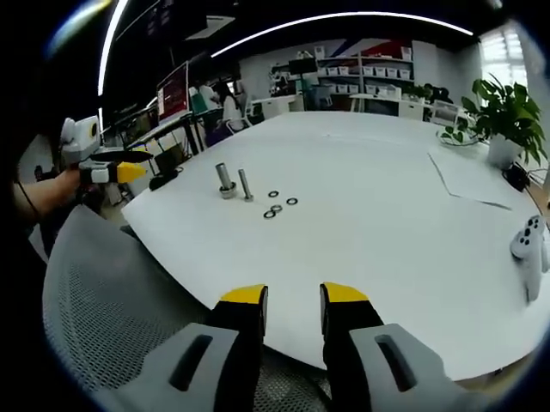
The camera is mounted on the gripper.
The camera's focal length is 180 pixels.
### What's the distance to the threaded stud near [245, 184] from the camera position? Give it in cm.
~31 cm

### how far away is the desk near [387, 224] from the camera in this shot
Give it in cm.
~23 cm

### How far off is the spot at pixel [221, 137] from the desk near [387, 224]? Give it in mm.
~2466 mm

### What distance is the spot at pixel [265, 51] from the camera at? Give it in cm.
~416 cm

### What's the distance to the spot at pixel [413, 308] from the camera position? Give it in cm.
~13 cm

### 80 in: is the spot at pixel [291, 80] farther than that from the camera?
yes

